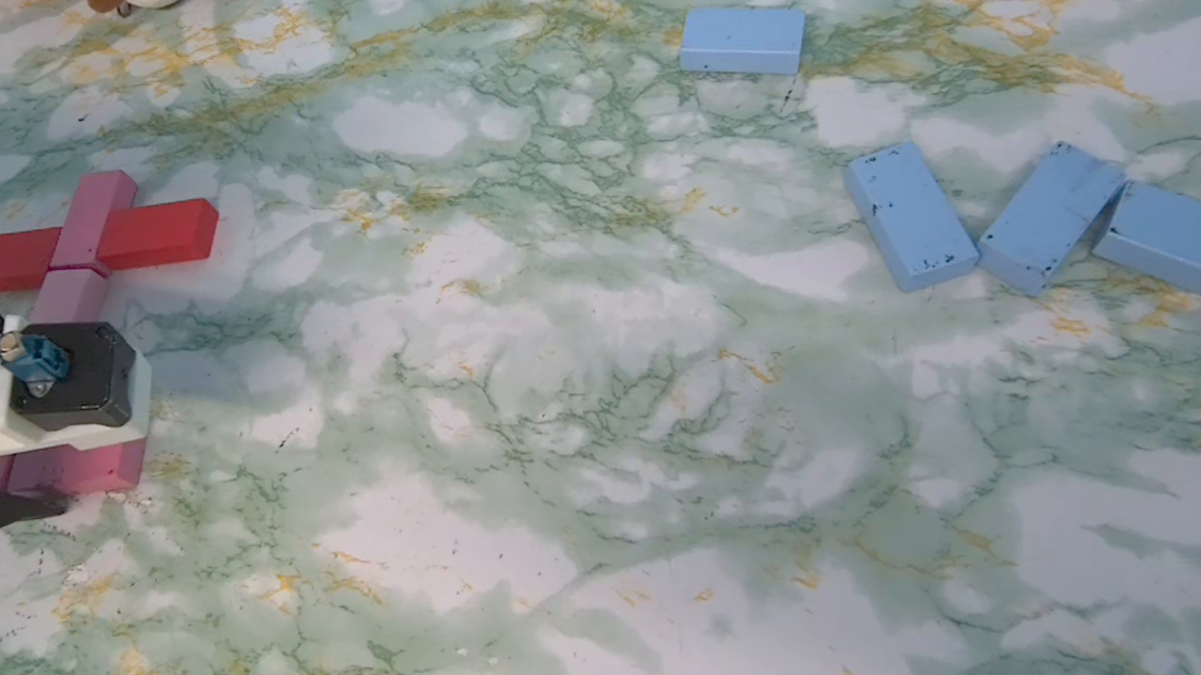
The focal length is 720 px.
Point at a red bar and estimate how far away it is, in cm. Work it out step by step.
Pixel: (151, 236)
Edges: (98, 243), (216, 227)
Apparent span = √((216 − 98)² + (243 − 227)²) = 119 px
Physical span ≈ 6.9 cm
Distance from the camera = focal length × physical span ÷ apparent span = 720 × 6.9 ÷ 119 = 41.7 cm
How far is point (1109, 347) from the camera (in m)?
0.28
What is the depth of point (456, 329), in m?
0.34
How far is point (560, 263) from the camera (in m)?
0.35
